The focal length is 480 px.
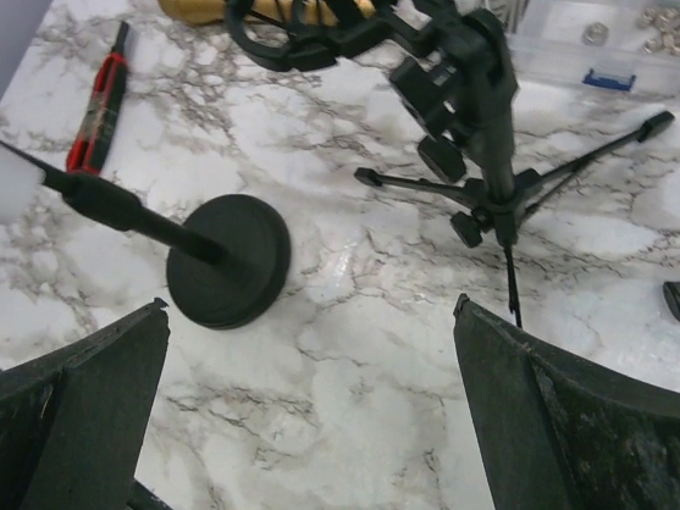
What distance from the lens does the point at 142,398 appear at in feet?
0.417

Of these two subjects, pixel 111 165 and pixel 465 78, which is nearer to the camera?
pixel 465 78

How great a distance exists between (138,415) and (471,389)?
90 mm

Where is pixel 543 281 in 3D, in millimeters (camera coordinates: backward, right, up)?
(-298, 126, -16)

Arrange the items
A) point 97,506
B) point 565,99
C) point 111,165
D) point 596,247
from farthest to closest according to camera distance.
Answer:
point 111,165, point 565,99, point 596,247, point 97,506

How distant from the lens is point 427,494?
11.46 inches

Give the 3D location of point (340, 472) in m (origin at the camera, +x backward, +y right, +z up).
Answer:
(-0.313, 0.000, -0.142)

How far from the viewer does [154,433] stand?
37.2cm

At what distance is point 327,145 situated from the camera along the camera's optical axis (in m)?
0.380

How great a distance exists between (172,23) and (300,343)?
36.5 cm

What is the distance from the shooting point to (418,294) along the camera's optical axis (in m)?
0.324

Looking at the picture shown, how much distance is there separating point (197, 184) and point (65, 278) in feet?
0.540

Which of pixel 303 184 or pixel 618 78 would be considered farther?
pixel 303 184

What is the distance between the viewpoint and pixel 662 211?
28.3cm

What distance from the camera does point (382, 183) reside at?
1.136 feet

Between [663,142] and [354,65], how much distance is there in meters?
0.226

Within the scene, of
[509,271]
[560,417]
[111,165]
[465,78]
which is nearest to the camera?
[560,417]

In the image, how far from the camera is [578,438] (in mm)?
77

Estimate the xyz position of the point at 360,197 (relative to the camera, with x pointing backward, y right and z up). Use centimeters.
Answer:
(-35.8, 1.5, 4.3)

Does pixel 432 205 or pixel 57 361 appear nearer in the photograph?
pixel 57 361

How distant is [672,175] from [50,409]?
0.330m

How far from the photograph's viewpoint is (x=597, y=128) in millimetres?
308

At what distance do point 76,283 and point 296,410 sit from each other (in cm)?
25.7
